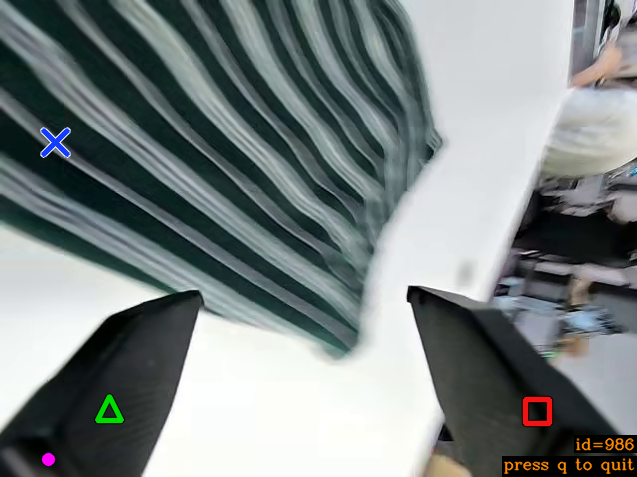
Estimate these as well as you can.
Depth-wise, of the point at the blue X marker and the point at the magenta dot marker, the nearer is the point at the magenta dot marker.
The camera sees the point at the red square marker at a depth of 2 inches.
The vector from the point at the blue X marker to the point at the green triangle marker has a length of 4 inches.
